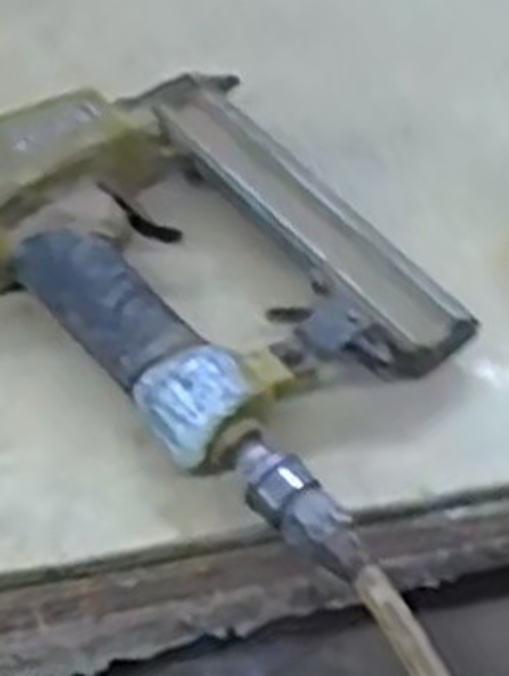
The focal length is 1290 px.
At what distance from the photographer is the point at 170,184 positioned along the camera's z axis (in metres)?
0.555

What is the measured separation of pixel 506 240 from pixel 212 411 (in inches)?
6.64

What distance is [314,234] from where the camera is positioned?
50.3cm

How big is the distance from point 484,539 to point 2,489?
0.604 feet

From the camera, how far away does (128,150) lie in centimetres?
53.8

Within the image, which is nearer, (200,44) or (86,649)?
(86,649)

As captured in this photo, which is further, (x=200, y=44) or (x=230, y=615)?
(x=200, y=44)

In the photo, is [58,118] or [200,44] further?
[200,44]

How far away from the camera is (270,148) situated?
537 mm

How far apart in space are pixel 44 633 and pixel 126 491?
0.214 ft

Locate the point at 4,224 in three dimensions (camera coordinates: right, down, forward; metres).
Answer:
(-0.094, -0.043, 0.498)

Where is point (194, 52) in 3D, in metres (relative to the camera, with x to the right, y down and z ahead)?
(-0.029, -0.142, 0.652)

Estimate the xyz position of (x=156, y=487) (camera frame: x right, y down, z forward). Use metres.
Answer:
(-0.035, 0.055, 0.470)

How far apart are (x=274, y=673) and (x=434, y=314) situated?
698mm

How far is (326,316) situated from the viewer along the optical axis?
0.475 meters

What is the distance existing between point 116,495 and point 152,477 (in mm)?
14

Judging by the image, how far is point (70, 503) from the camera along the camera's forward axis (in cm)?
47.1

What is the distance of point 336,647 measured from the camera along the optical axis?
110.4 cm

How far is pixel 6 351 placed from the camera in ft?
1.684

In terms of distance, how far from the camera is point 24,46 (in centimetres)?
60.9

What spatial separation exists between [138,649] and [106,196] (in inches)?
7.09
